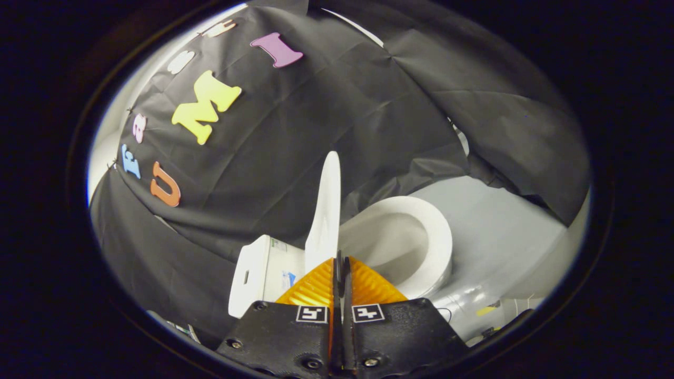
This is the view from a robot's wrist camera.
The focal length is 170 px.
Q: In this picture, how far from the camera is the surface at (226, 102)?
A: Maybe 48.2 cm.
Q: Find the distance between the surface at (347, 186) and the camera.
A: 97.0 cm or so.
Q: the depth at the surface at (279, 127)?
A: It's roughly 65.1 cm from the lens.
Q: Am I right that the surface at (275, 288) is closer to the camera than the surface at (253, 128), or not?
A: yep
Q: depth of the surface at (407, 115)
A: About 72.7 cm from the camera.
